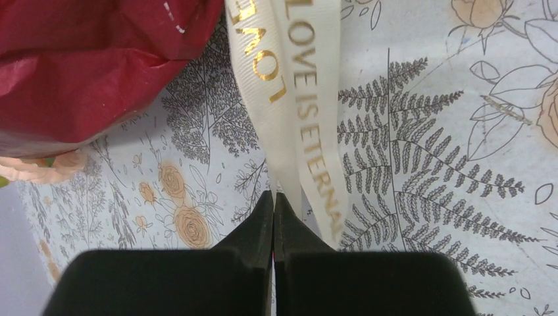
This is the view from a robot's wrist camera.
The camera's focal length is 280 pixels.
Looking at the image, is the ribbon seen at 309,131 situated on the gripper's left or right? Right.
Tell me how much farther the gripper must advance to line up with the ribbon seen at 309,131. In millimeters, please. Roughly 6 mm.
